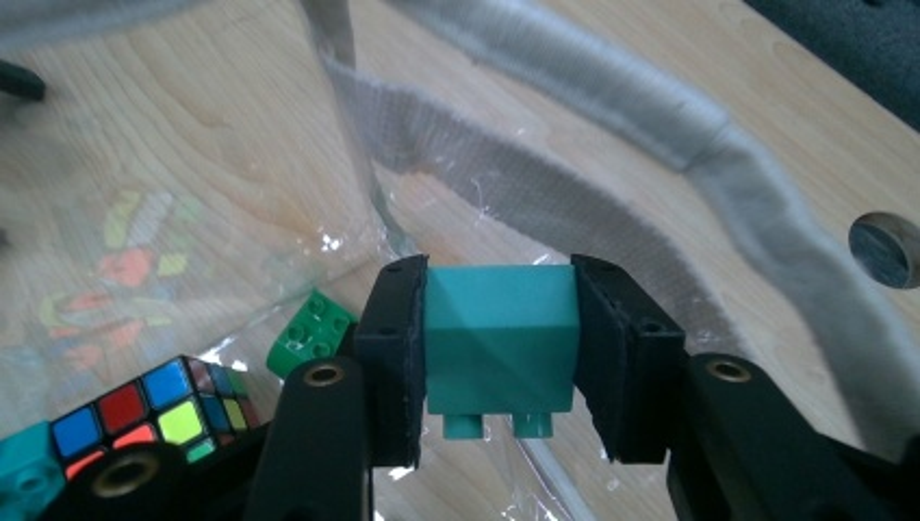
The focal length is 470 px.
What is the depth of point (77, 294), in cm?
26.2
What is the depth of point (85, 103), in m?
0.303
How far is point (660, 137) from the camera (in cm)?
7.2
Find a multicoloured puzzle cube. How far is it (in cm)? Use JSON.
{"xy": [152, 417], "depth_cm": 18.7}
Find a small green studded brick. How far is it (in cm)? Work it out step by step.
Location: (313, 331)
Endpoints: (280, 379), (339, 303)
Apparent span = √((339 - 280)² + (379 - 303)²) = 96 px
Real span ≈ 4.8 cm
Depth = focal length × real span / apparent span = 470 × 4.8 / 96 = 23.5 cm
